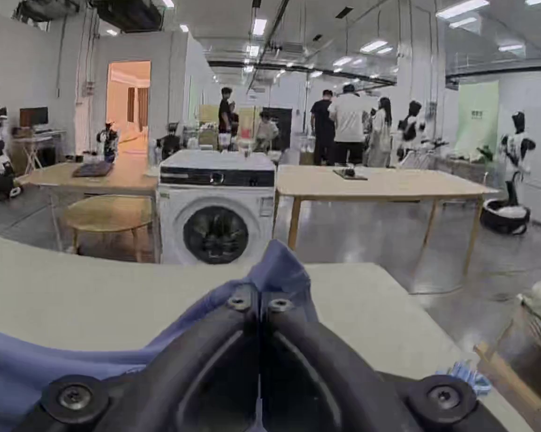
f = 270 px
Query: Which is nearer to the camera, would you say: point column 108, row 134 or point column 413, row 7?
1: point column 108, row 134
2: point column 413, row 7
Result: 1: point column 108, row 134
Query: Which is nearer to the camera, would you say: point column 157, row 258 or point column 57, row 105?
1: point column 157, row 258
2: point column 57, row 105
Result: 1: point column 157, row 258
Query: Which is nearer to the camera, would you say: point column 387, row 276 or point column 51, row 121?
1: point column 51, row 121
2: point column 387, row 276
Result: 2: point column 387, row 276
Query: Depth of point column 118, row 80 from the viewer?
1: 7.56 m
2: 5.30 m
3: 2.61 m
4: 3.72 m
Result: 2: 5.30 m
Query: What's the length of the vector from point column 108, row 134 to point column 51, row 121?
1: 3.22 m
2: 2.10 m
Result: 1: 3.22 m
